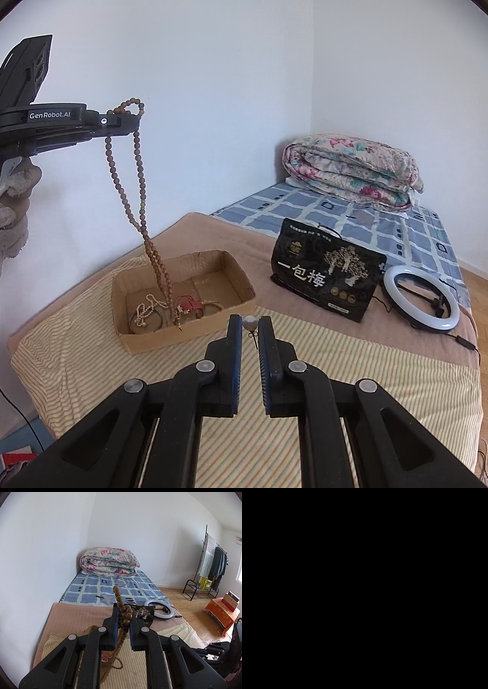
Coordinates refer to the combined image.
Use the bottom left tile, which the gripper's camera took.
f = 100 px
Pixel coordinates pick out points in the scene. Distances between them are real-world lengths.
As the crow flies, pixel 130,502 to pixel 184,544 is 1.40 m.
Comparing pixel 54,634 with pixel 55,544, the object at greater depth is pixel 55,544.
The actual distance between pixel 119,511 and pixel 173,562 is close to 1.46 m.
Between pixel 192,571 and pixel 54,634, the distance is 2.76 m.
Given pixel 119,511 and pixel 173,562, the farther one from the lens is pixel 173,562.
